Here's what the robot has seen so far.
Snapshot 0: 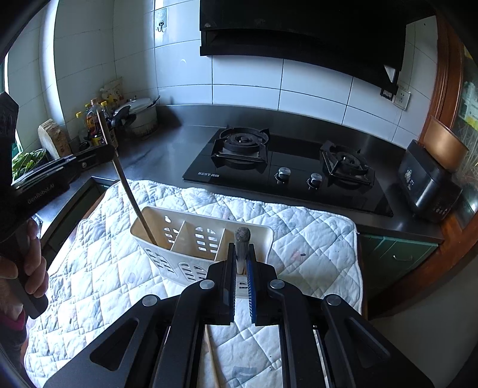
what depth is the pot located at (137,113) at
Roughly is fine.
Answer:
It's roughly 71 cm from the lens.
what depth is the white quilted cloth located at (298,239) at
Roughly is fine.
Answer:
The white quilted cloth located at (298,239) sits about 39 cm away.
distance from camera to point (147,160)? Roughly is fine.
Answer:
66 cm or so.
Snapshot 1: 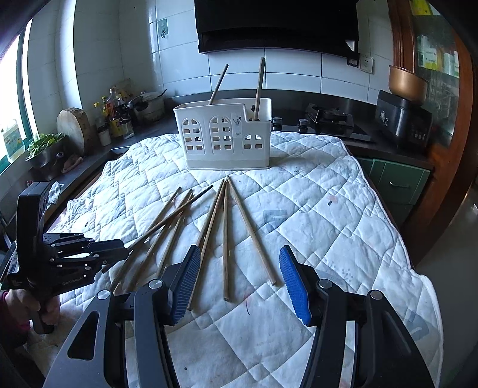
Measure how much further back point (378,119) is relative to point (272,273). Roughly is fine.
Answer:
About 45 cm further away.
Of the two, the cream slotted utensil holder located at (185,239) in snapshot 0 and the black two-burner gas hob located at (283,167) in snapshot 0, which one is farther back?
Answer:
The black two-burner gas hob sits farther back.
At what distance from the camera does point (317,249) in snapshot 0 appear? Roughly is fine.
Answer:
Roughly 38 cm.
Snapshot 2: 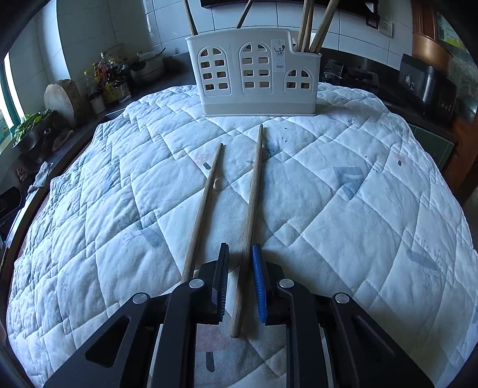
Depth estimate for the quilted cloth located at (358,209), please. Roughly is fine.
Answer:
The quilted cloth located at (358,209) sits about 14 cm away.
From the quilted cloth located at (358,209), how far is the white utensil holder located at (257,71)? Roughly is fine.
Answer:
Roughly 22 cm.
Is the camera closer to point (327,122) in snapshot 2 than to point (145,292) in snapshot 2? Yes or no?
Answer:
No
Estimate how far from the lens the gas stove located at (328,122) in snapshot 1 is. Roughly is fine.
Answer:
It's 70 cm away.
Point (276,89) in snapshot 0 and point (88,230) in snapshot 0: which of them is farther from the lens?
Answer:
Point (276,89) in snapshot 0 sits farther back.
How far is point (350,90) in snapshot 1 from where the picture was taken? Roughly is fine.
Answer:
It's about 80 cm away.
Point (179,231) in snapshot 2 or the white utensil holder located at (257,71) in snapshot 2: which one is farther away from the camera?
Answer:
It's the white utensil holder located at (257,71) in snapshot 2.
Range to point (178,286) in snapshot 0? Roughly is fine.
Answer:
It's about 31 cm away.
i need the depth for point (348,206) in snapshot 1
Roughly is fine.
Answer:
Maybe 28 cm.
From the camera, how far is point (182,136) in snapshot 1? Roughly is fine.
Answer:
The camera is 36 cm from point (182,136) in snapshot 1.
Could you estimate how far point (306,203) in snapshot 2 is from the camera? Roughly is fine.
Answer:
Approximately 15 cm.
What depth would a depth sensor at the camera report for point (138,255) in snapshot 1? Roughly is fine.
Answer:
23 cm or so.
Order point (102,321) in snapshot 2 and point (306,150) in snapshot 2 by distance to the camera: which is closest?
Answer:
Point (102,321) in snapshot 2, by the look of it.
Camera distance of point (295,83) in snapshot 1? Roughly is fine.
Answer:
Maybe 86 cm.
